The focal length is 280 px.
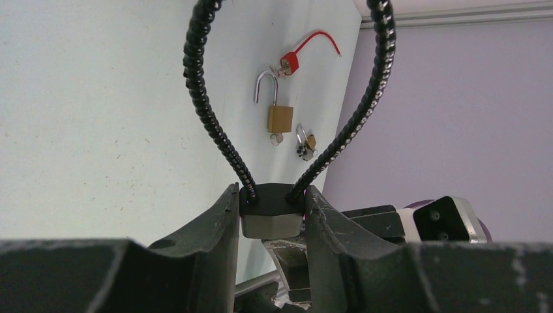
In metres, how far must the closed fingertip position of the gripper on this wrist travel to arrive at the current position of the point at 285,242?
0.044

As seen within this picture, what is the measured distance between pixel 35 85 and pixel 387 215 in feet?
1.048

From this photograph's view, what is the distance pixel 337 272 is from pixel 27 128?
11.52 inches

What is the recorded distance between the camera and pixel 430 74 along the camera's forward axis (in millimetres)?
732

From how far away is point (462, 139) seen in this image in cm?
67.4

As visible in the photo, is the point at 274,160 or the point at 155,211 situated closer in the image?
the point at 155,211

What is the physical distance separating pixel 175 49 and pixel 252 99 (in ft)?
0.523

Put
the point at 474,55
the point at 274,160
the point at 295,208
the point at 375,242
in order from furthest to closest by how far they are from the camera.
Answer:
the point at 474,55, the point at 274,160, the point at 295,208, the point at 375,242

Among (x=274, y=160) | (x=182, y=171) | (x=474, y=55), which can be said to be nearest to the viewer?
(x=182, y=171)

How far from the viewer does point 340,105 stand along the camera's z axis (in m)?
0.781

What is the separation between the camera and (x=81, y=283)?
0.031 metres

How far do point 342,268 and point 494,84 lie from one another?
2.609 ft

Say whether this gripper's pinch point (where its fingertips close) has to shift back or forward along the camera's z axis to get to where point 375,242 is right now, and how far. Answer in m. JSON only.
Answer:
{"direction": "back", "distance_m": 0.073}

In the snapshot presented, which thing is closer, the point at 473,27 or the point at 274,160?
the point at 274,160

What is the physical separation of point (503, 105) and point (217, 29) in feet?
2.156

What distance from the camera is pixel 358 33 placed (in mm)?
839

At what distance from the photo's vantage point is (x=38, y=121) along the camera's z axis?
24.6 cm

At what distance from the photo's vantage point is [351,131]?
0.106 metres

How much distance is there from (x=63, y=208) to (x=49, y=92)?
112 mm

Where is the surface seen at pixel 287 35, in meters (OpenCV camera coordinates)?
(0.016, -0.225, 0.518)

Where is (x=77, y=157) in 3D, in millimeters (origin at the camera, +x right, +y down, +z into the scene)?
(-200, 1, 276)

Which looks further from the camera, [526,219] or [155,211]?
[526,219]

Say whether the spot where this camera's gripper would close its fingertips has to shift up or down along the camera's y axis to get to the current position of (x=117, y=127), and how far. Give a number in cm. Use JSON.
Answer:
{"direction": "up", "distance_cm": 5.1}

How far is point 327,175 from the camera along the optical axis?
2.763ft

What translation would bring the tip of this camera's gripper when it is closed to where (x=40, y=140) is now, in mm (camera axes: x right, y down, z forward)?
(-212, -34, 100)

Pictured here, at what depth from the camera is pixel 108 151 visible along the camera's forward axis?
30.0cm

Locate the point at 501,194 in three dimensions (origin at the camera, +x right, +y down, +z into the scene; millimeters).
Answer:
(499, 85, 620)
